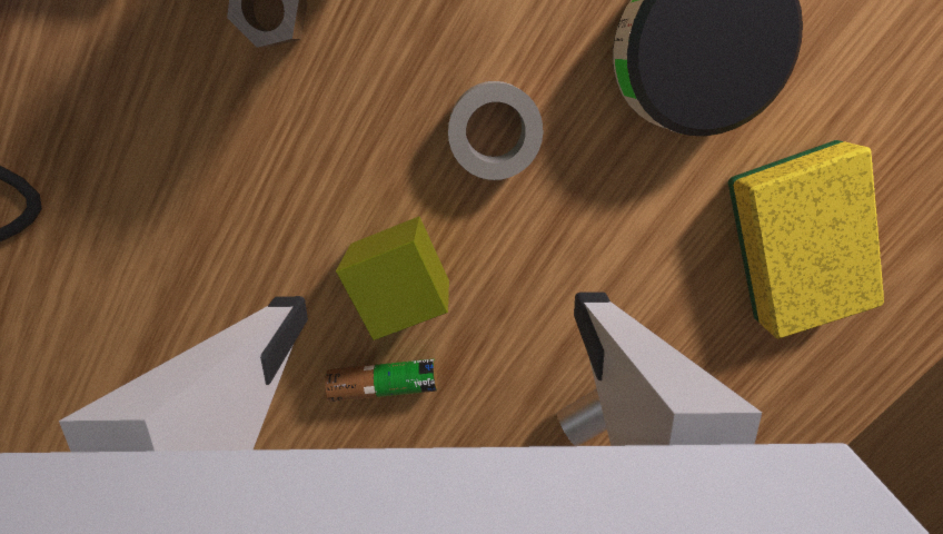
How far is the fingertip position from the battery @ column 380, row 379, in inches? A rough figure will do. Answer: Approx. 8 inches
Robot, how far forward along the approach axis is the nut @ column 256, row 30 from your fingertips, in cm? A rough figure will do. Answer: Approx. 16 centimeters
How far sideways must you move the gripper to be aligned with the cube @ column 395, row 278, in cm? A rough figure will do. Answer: Left 3 centimeters
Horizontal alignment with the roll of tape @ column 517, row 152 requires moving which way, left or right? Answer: Right
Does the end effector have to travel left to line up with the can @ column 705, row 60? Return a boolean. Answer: False
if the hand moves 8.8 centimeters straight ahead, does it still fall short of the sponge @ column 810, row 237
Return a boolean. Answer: True
